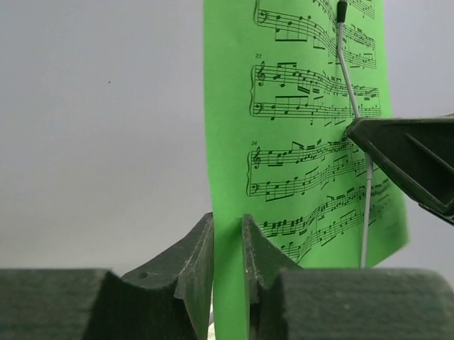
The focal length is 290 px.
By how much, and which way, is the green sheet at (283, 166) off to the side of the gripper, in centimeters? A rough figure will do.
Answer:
For the green sheet at (283, 166): 3 cm right.
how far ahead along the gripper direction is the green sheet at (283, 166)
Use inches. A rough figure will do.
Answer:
Looks like 1 in.
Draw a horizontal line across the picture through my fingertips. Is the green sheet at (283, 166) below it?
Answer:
No.
